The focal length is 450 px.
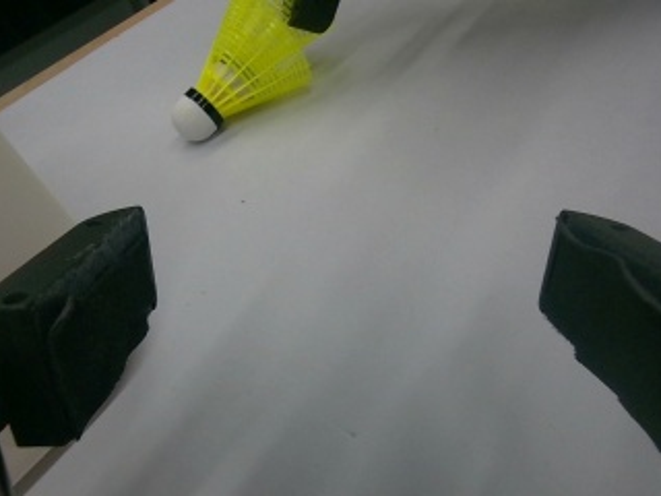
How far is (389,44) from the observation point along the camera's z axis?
0.301 m

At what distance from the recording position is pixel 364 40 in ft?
1.023

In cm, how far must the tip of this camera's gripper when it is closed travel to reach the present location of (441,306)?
6.1

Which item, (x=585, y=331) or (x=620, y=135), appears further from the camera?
(x=620, y=135)

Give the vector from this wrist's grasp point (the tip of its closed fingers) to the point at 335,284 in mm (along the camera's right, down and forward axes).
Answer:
(-4, 12, 65)

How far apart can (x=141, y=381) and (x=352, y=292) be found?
0.086m

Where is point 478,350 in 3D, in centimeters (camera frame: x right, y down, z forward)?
(4.8, 3.3, 14.7)

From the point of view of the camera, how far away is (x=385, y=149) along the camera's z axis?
22.6cm

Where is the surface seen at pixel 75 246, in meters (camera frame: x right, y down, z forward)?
(-0.046, 0.000, 0.079)

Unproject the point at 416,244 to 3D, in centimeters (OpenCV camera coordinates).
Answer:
(3.4, -0.1, 18.2)

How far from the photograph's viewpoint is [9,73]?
144.0 centimetres

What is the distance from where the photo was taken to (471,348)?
0.484ft

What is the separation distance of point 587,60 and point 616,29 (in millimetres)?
37

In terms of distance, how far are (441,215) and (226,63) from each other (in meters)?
0.154

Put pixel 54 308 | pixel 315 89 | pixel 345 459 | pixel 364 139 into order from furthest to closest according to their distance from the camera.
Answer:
pixel 315 89
pixel 364 139
pixel 345 459
pixel 54 308

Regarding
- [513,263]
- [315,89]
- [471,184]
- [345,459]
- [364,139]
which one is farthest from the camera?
[315,89]

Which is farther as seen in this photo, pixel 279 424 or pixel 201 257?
pixel 201 257

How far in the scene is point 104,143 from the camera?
29.2 centimetres

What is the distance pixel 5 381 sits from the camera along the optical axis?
2.62 inches

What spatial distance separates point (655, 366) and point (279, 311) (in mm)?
126

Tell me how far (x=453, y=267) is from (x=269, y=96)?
0.531ft

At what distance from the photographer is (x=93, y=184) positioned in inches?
10.26

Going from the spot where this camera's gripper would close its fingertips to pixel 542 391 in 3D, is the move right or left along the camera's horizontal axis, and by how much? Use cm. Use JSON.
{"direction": "right", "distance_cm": 5.6}

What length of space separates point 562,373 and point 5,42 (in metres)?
1.958

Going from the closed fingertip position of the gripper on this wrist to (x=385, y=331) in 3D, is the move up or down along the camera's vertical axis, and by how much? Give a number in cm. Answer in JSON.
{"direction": "down", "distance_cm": 2.7}

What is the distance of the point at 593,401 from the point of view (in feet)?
0.425
